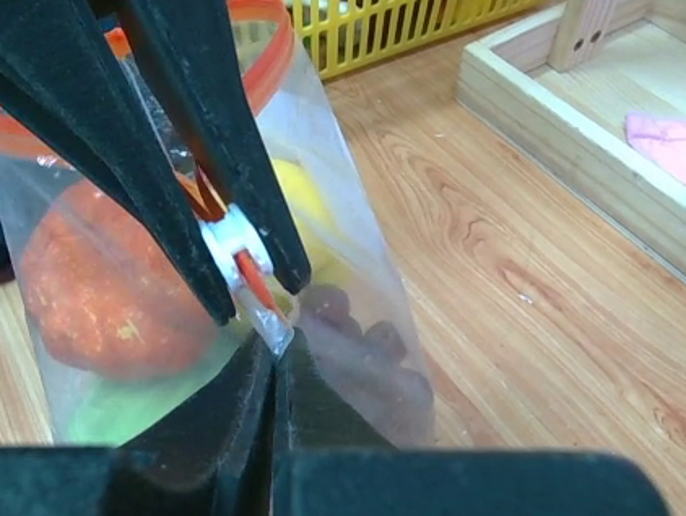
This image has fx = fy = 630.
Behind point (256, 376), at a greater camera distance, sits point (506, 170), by 38.7 cm.
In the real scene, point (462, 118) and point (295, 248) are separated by 43.6 cm, point to point.
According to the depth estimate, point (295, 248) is 12.5 cm from the camera.
